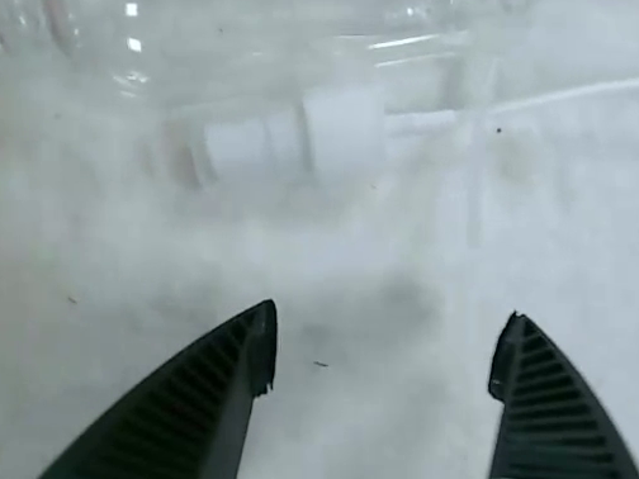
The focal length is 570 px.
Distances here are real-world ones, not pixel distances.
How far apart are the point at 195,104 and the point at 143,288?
0.047 m

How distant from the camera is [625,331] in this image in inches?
5.89

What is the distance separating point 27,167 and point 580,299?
0.469 feet

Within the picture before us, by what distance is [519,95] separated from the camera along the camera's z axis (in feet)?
0.502

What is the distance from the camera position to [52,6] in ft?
0.466

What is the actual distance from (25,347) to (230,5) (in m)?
0.098

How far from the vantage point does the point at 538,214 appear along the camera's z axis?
15.1 cm

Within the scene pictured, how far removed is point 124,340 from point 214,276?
0.086 feet

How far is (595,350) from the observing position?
0.148m

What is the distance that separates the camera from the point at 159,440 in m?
0.090

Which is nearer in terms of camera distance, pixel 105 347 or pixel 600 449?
pixel 600 449

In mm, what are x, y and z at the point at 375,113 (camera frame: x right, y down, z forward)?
(12, -27, 125)

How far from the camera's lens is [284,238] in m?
0.144

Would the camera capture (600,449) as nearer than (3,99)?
Yes

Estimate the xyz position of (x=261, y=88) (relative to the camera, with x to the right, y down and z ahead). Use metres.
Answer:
(-0.015, -0.038, 0.146)

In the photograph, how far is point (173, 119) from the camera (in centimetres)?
14.3

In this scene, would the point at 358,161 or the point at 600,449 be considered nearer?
the point at 600,449

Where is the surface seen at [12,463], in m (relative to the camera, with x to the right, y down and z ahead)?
(-0.072, 0.052, 0.131)

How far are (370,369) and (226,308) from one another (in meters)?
0.039

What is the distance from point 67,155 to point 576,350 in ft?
0.450

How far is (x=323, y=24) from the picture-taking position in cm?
14.9
